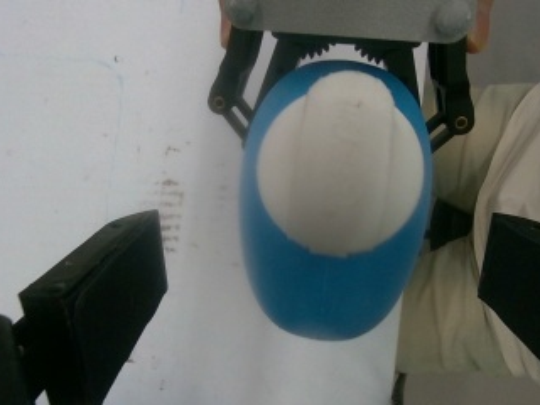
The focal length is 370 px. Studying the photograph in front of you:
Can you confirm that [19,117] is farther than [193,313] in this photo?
Yes

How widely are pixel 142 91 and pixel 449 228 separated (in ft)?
1.519

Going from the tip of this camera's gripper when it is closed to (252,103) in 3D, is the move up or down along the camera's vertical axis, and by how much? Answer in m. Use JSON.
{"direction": "up", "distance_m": 0.106}

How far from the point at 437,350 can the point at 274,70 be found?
0.409 meters

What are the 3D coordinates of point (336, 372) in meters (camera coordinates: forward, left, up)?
(0.346, -0.064, -0.162)

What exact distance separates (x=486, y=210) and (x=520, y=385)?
670 mm

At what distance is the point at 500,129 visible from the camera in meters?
0.436

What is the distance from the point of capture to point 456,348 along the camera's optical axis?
0.416 m

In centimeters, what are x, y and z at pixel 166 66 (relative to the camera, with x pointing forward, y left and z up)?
(37.8, 10.6, 14.0)

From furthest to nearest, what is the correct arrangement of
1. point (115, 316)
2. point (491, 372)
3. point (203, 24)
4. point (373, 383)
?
point (491, 372) → point (203, 24) → point (373, 383) → point (115, 316)

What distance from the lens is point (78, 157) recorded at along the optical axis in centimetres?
38.4

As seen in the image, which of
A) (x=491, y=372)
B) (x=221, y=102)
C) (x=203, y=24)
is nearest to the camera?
(x=221, y=102)

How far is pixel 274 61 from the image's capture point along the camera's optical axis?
0.478 feet

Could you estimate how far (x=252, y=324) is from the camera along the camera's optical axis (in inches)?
14.07

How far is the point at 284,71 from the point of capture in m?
0.145

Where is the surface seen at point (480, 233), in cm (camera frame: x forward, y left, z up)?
(43.8, -25.9, -3.8)

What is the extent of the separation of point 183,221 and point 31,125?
0.636 ft

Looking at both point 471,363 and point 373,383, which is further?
point 471,363

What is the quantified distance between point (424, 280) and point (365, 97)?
1.380 ft

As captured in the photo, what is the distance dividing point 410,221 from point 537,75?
1.160m

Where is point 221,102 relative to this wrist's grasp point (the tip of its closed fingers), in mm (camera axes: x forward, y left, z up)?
(44, 35, 49)

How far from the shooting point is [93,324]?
0.218 ft

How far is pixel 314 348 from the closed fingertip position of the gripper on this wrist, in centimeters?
27.4

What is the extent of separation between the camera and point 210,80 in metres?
0.372

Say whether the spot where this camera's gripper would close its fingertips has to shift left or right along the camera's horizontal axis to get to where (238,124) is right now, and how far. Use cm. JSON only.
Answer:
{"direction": "left", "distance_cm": 2.9}

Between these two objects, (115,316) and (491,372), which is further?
(491,372)

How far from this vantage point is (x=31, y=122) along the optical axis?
1.283 feet
